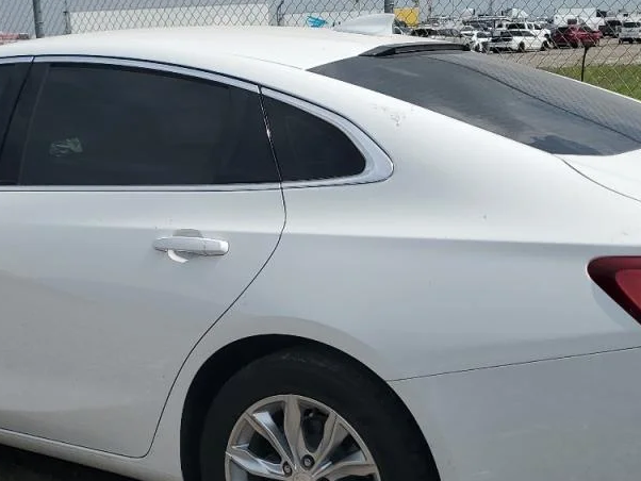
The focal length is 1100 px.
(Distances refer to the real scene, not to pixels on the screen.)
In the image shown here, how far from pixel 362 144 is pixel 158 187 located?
0.67 metres

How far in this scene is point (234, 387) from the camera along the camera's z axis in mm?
3080

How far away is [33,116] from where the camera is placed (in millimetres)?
3716

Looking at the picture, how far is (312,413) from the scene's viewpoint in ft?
9.81

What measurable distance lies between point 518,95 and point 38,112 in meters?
1.57

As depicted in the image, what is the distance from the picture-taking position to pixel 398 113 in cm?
305

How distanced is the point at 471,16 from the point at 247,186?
3.50 m

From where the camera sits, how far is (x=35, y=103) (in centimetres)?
373

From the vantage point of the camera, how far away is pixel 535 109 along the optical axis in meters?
3.28

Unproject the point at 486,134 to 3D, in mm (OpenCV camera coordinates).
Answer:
(431, -274, 2951)

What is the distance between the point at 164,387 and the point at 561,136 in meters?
1.33

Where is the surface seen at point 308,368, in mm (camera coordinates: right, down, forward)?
(-33, 341, 2918)

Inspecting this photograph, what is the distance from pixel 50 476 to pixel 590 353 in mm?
2360

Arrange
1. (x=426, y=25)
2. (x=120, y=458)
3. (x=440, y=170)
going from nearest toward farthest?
(x=440, y=170) → (x=120, y=458) → (x=426, y=25)

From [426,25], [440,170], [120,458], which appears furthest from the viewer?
[426,25]

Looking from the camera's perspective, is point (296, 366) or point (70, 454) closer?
point (296, 366)

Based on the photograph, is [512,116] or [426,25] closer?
[512,116]

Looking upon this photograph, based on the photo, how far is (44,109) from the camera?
3.70 metres

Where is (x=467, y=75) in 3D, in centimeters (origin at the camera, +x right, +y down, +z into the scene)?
(45, -51, 350)

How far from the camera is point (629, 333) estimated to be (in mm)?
2525

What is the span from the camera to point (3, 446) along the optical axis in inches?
175

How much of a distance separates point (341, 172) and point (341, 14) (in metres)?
3.61
